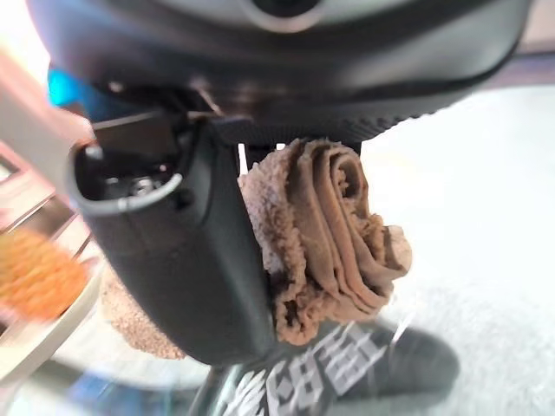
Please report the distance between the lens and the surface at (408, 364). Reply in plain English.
Somewhere near 126 millimetres.
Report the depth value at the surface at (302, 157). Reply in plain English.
Looks like 78 millimetres.
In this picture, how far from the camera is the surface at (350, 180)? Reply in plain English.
The camera is 90 millimetres from the surface at (350, 180).
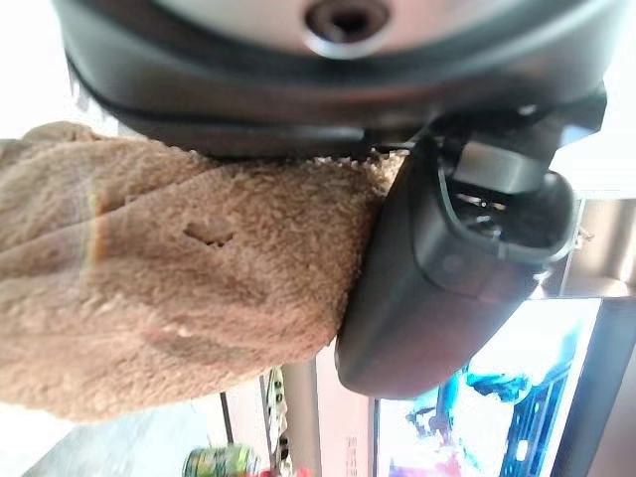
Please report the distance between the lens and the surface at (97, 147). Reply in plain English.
Somewhere near 86 millimetres.
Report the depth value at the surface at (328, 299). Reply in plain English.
Looks like 80 millimetres.
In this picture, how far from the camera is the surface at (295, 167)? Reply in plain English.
The camera is 74 millimetres from the surface at (295, 167).
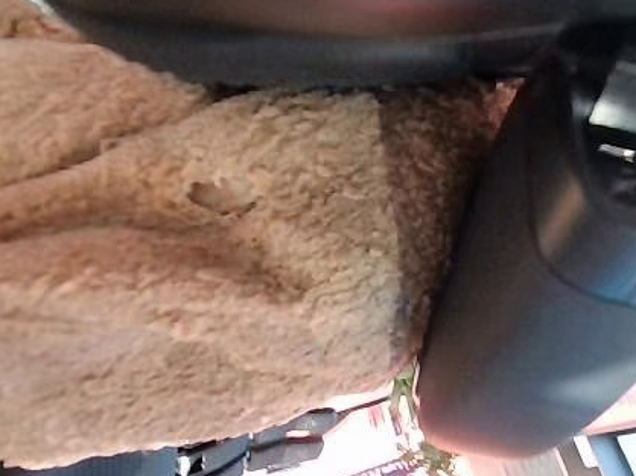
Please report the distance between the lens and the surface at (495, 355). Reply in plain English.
Somewhere near 71 millimetres.
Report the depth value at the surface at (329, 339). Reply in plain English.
Looks like 74 millimetres.
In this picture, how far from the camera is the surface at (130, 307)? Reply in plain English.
The camera is 80 millimetres from the surface at (130, 307).
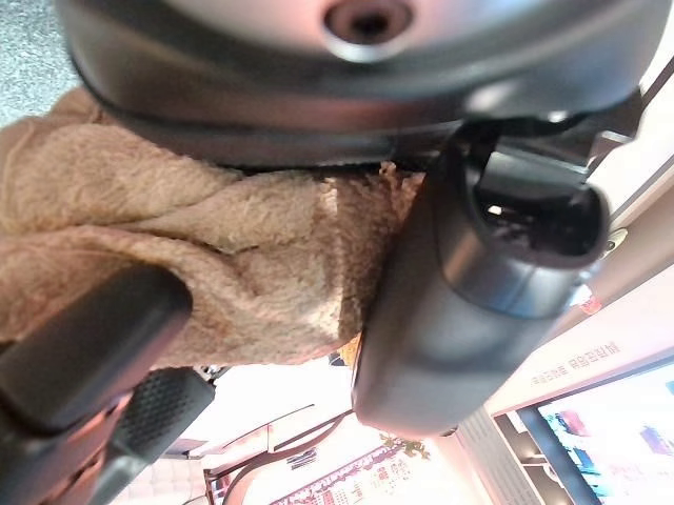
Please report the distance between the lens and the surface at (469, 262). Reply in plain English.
Somewhere near 57 millimetres.
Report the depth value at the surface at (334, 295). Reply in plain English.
Looks like 82 millimetres.
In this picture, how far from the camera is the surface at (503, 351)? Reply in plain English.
The camera is 67 millimetres from the surface at (503, 351).
